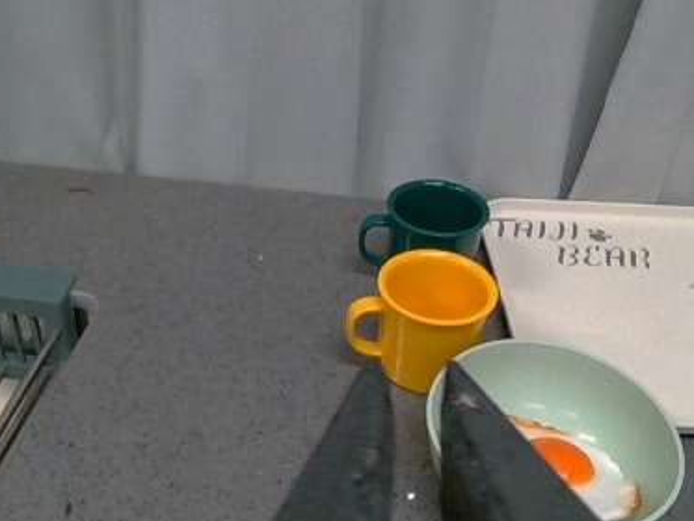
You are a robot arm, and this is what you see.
**What's the z-distance of the point at (551, 475) from the camera?**
7.7 cm

**Is the point at (203, 280) more distant from the camera than 100 cm? Yes or no?**
No

**Of the point at (479, 304) and the point at (373, 190), which is a longer way from the camera?**
The point at (373, 190)

